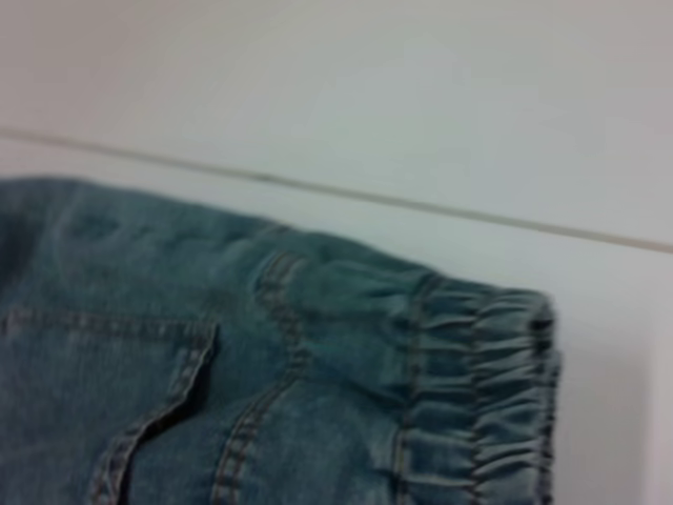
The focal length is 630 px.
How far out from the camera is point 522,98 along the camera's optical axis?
366 millimetres

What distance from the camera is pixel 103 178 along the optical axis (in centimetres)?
37.0

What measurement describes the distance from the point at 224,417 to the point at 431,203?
0.503 feet

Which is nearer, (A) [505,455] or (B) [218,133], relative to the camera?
(A) [505,455]

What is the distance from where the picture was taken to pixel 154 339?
0.279 meters

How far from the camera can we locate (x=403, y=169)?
34.6cm

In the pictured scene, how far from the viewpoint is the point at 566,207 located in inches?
12.45

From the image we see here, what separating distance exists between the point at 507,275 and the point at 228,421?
143mm

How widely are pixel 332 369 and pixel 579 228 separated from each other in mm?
147

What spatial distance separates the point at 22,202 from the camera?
33.1 cm

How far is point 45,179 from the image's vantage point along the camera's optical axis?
0.337m

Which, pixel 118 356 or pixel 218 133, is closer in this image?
pixel 118 356

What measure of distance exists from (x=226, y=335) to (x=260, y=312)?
2.6cm

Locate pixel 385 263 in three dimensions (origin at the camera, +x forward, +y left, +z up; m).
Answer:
(0.247, -0.016, -0.004)

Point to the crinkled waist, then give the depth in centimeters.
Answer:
(473,388), 20.7 centimeters

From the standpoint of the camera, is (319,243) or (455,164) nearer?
(319,243)

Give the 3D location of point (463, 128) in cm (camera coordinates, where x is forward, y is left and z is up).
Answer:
(35.8, -6.7, 7.0)

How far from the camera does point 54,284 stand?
304mm
